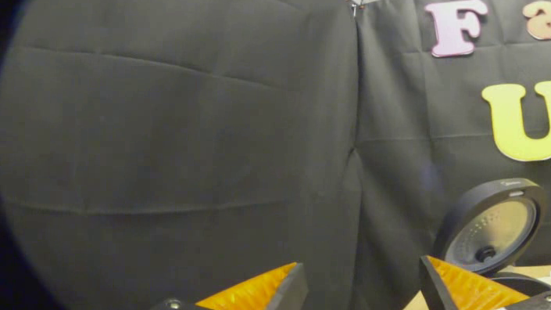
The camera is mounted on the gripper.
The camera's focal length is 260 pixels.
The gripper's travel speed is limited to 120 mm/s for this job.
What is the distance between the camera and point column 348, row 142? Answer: 101.2cm
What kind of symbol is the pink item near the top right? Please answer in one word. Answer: Letter
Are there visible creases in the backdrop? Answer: Yes, there are.
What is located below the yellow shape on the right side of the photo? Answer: A round black object with a grey centre
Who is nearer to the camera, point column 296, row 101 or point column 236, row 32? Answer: point column 236, row 32
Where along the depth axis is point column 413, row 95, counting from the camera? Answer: 85.6cm
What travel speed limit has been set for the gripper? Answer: 120 mm/s
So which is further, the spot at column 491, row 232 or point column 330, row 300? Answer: point column 330, row 300
